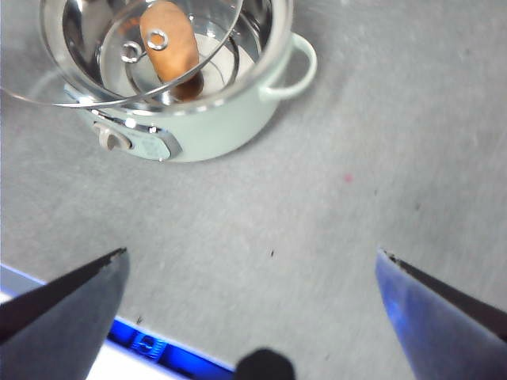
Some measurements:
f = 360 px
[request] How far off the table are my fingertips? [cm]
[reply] 28.3 centimetres.
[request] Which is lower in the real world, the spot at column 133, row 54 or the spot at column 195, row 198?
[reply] The spot at column 195, row 198.
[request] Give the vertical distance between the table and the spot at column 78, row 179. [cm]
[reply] 0.0 centimetres.
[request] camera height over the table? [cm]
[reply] 41.9 centimetres.
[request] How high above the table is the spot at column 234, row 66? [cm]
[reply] 1.9 centimetres.
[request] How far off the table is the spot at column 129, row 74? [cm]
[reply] 2.8 centimetres.
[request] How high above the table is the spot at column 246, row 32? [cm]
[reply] 4.6 centimetres.
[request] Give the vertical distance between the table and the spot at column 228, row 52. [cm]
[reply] 1.5 centimetres.
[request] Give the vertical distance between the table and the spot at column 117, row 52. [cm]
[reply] 4.0 centimetres.
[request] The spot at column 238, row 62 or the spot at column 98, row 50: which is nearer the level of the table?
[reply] The spot at column 238, row 62.
